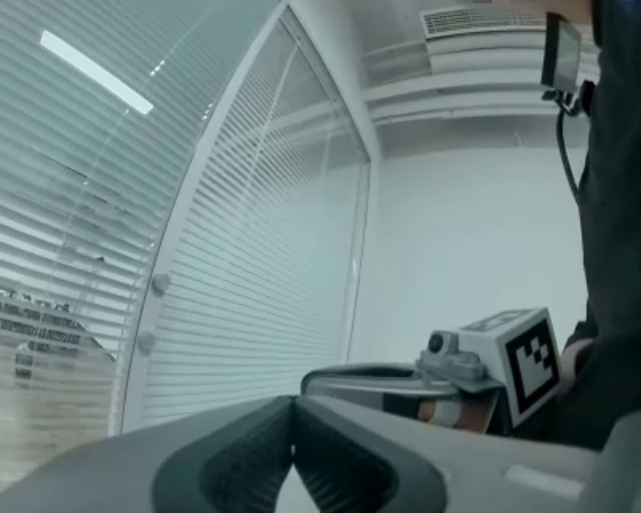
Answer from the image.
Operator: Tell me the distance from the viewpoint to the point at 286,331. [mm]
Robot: 678 mm
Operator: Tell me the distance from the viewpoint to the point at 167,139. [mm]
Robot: 385 mm
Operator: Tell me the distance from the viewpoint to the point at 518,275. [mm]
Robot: 959 mm
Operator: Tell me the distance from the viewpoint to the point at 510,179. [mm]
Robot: 1167 mm
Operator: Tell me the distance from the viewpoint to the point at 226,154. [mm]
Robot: 517 mm
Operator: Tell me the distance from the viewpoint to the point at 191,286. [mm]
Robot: 422 mm
